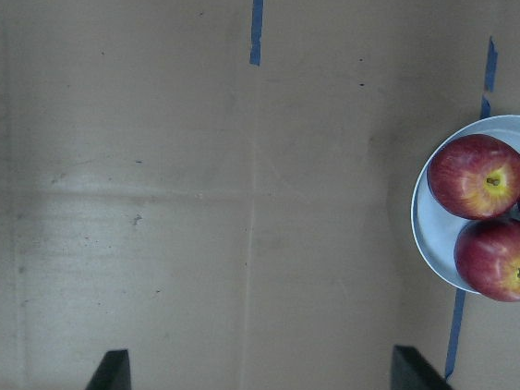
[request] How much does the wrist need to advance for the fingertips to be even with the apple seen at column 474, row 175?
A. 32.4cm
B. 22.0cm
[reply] B
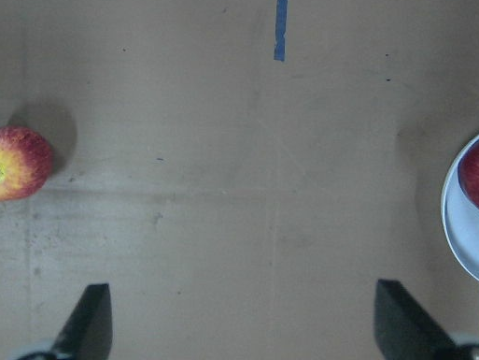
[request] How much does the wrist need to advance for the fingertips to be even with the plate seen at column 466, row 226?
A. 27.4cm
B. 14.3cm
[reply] A
